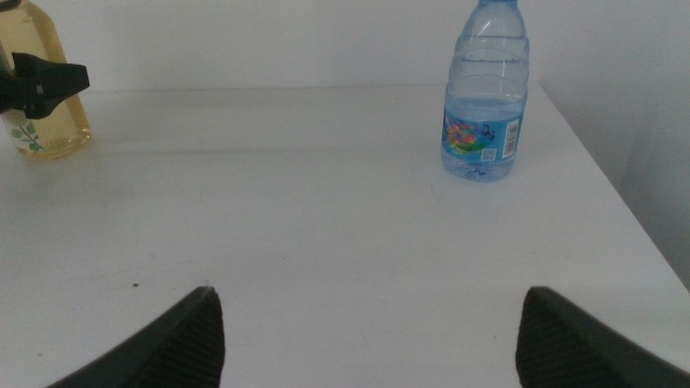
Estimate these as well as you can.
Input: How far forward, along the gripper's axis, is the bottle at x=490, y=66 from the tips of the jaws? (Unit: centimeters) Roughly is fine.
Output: 29
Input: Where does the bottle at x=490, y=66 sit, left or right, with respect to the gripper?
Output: right
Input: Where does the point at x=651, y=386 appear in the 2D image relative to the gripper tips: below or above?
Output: below
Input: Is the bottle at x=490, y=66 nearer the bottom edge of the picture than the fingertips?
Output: no
